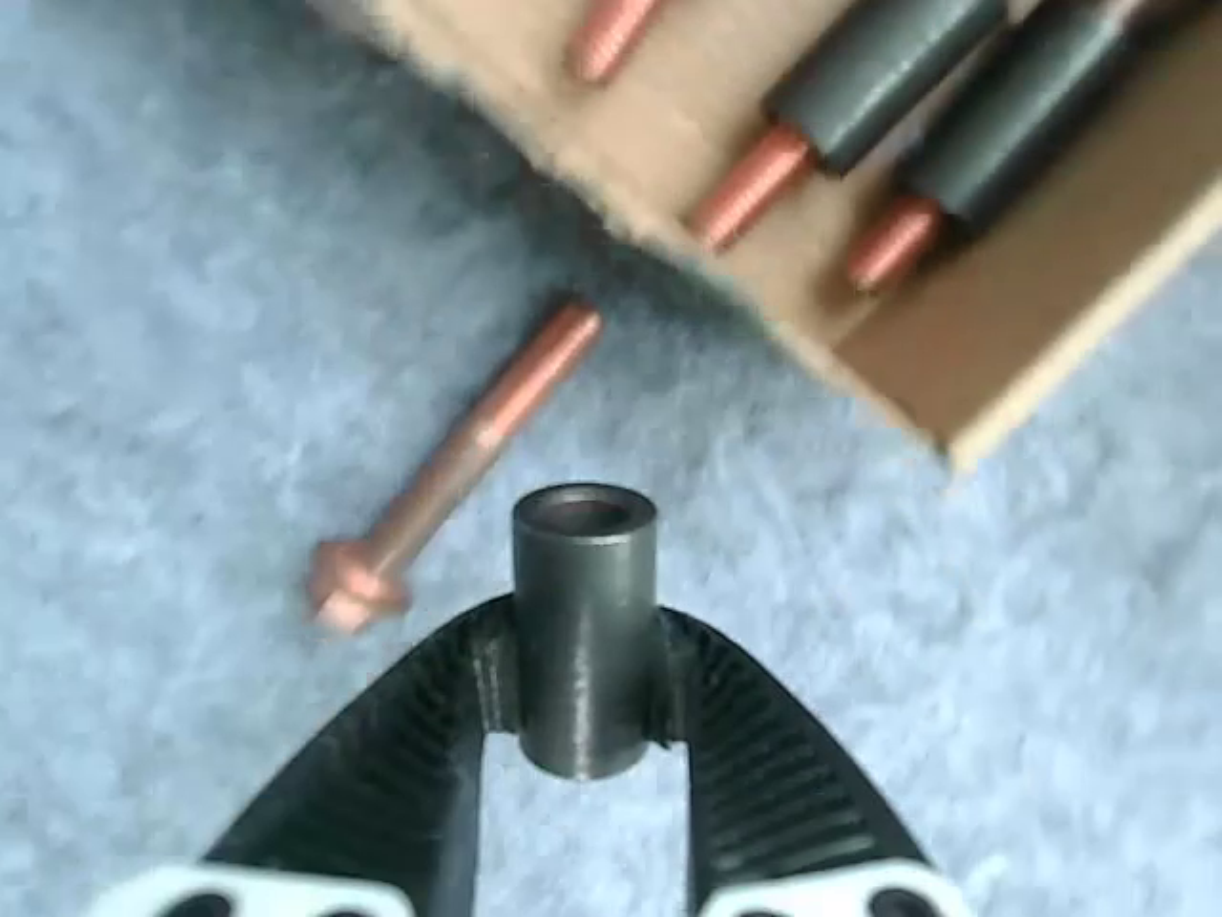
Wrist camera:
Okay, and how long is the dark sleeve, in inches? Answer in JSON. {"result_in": 1.5}
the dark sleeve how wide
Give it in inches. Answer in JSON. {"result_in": 0.7}
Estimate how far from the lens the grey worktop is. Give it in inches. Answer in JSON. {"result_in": 5.9}
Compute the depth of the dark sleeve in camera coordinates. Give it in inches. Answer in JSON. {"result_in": 4.1}
